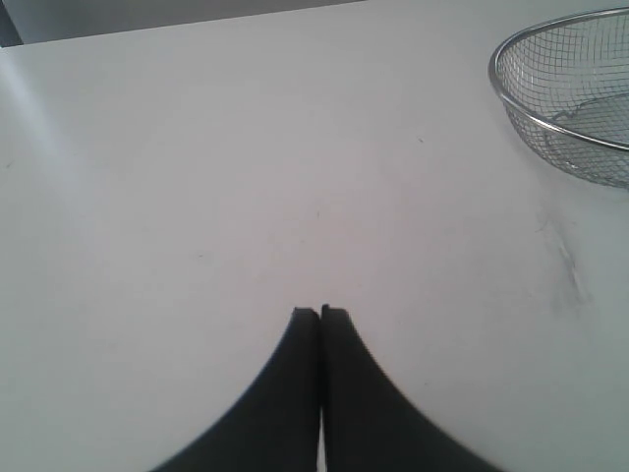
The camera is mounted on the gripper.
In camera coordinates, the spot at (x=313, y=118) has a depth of 18 inches.
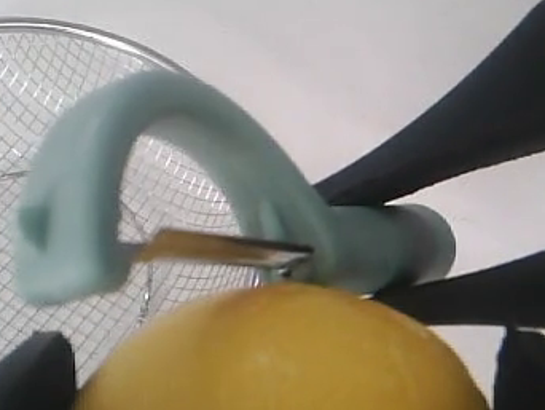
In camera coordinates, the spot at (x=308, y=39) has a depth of 20 inches.
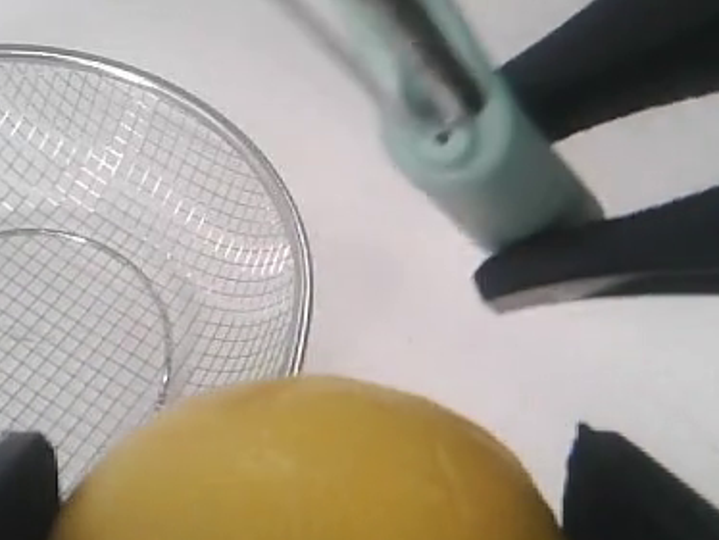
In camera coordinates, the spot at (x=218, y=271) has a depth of 14 inches.
